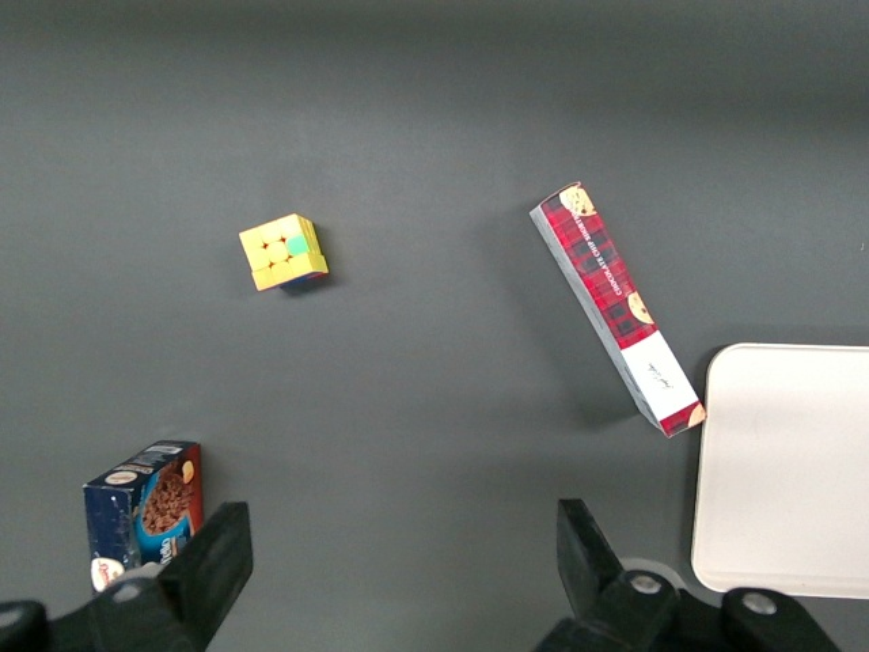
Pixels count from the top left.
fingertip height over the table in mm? 383 millimetres.
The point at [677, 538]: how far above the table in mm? 0 millimetres.
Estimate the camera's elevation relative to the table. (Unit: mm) 540 millimetres.
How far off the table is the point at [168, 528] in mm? 62 millimetres.
